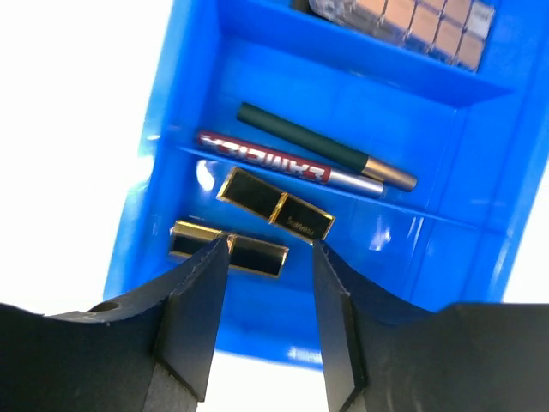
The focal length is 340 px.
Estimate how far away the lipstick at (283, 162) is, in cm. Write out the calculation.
True span ≈ 13.1 cm
Edges: (197, 137), (382, 191)
Span in the image = √((382 − 197)² + (191 − 137)²) = 193 px
Distance = focal length × true span ÷ span in the image = 340 × 13.1 ÷ 193 = 23.1 cm
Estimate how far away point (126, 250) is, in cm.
15.3
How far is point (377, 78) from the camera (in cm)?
23.1
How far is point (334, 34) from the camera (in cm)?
18.5
